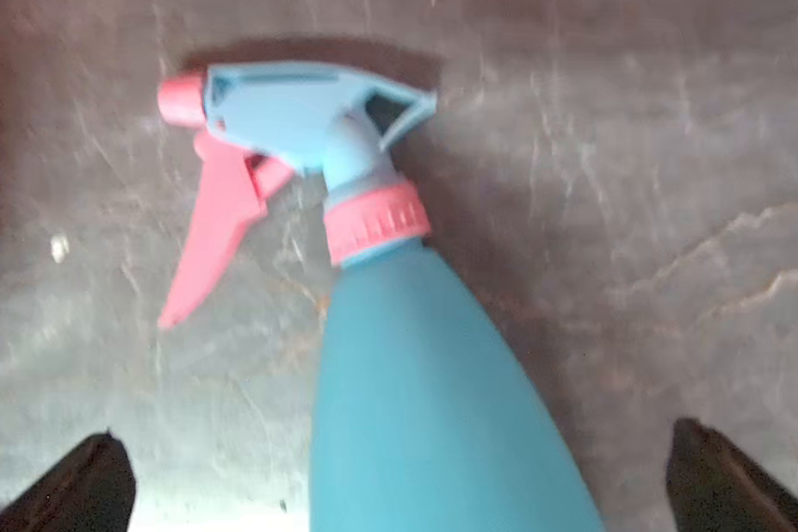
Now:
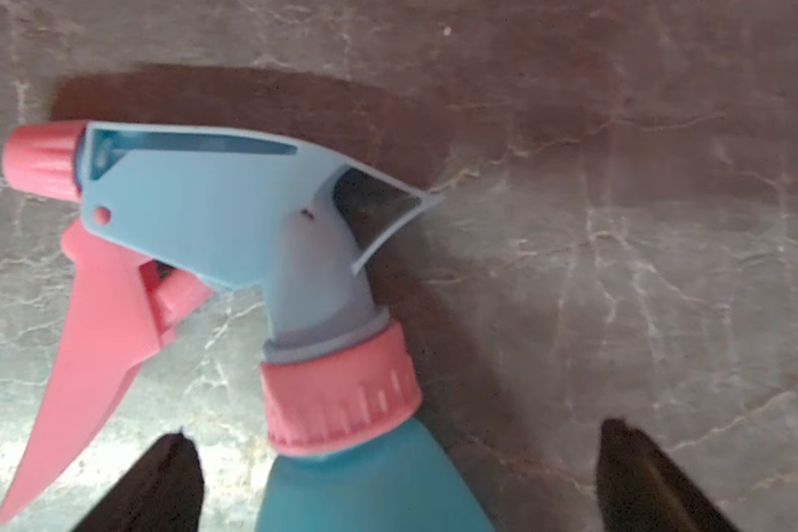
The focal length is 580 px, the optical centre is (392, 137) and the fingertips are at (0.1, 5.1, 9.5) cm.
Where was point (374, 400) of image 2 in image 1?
[398, 217]
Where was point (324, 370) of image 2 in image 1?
[363, 202]
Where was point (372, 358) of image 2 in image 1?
[395, 195]
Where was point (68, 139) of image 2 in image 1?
[197, 77]
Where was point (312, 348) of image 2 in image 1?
[354, 191]
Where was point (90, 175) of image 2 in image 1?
[212, 101]
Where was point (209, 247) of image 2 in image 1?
[287, 138]
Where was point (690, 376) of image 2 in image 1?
[635, 231]
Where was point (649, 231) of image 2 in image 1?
[588, 124]
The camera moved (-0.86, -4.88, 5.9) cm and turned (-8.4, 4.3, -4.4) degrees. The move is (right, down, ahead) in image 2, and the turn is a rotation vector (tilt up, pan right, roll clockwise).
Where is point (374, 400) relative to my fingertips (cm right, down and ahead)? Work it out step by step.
In image 1: (398, 217)
Lens distortion: small
With the camera's turn undone = (398, 217) rotated by (8.4, -4.3, 4.4) degrees = (352, 130)
Shift in y = 130 − 400 = -270 px
Pixels from centre = 130 − 137 = -7 px
Depth = (focal length × move down − pixels from centre × move ahead) / shift = (580 × (-4.88) − (-7) × 5.9) / (-270) = (-2830.4 − (-41.3)) / (-270) = -2789.1 / (-270) = 10.3 cm
Right of the camera ≈ -0.3 cm
Down from the camera ≈ 4.4 cm
From the fingertips = (right, down, depth) − fingertips = (-0.3, 4.4, 10.3) − (0.1, 5.1, 9.5) = (-0.4, -0.7, 0.8) cm
Between the fingers? maybe
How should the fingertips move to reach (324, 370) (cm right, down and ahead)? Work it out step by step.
In image 1: (363, 202)
Lens distortion: small
With the camera's turn undone = (363, 202) rotated by (8.4, -4.3, 4.4) degrees = (318, 113)
Shift in y = 113 − 370 = -257 px
Pixels from centre = 113 − 137 = -24 px
Depth = (focal length × move down − pixels from centre × move ahead) / shift = (580 × (-4.88) − (-24) × 5.9) / (-257) = (-2830.4 − (-141.6)) / (-257) = -2688.8 / (-257) = 10.5 cm
Right of the camera ≈ -1.2 cm
Down from the camera ≈ 3.9 cm
From the fingertips = (right, down, depth) − fingertips = (-1.2, 3.9, 10.5) − (0.1, 5.1, 9.5) = (-1.3, -1.2, 1.0) cm
Between the fingers? maybe
